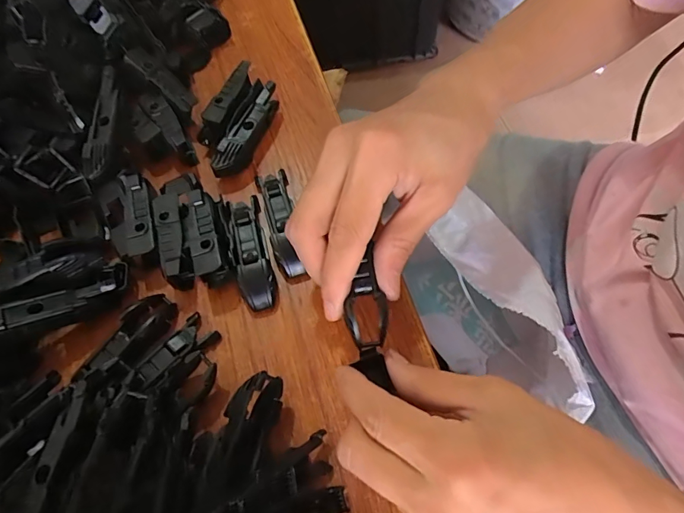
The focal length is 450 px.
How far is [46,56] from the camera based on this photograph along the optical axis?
0.907 ft

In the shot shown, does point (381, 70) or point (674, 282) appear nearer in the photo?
point (674, 282)

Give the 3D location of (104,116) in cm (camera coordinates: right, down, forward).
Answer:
(-14.2, -8.4, 26.7)

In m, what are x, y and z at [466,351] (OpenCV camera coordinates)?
(0.179, 0.136, 0.640)

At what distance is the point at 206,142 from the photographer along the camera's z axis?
292 mm

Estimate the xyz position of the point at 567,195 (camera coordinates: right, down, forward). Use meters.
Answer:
(0.206, -0.056, 0.407)

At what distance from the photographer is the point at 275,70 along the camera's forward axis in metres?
0.326

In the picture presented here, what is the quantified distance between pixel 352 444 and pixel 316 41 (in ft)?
3.321

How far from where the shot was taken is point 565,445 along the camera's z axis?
15.9 centimetres

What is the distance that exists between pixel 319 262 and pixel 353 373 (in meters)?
0.053

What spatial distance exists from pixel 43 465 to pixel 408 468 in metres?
0.147

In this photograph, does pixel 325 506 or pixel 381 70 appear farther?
pixel 381 70

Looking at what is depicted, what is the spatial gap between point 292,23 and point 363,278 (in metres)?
0.242

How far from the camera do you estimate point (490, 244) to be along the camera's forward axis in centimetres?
35.8

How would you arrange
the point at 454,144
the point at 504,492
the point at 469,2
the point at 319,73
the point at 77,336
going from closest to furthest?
1. the point at 504,492
2. the point at 454,144
3. the point at 77,336
4. the point at 319,73
5. the point at 469,2

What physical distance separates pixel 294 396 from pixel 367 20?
100.8 centimetres

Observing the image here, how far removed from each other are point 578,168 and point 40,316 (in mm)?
427

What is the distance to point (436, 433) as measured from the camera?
0.157m

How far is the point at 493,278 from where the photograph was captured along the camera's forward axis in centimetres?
33.3

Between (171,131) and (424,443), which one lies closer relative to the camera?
(424,443)

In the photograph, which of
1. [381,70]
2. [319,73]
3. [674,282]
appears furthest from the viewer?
[381,70]

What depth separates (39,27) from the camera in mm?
267

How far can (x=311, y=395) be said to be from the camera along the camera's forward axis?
22.9 centimetres
